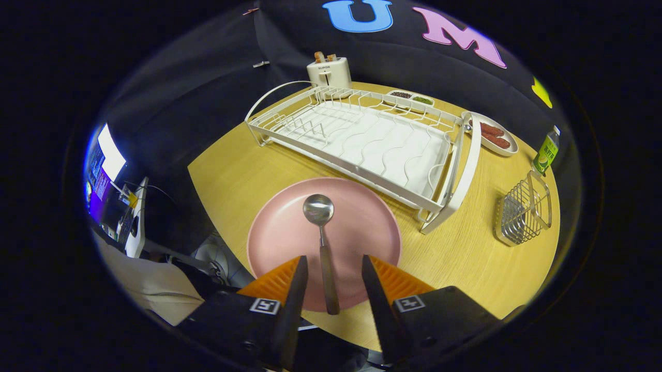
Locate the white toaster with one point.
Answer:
(329, 72)
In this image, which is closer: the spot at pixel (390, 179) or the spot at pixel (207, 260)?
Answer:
The spot at pixel (390, 179)
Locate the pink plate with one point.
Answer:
(357, 227)
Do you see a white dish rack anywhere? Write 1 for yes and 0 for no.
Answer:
1
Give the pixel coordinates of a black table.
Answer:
No black table visible
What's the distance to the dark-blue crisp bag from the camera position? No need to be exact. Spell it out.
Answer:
Not visible
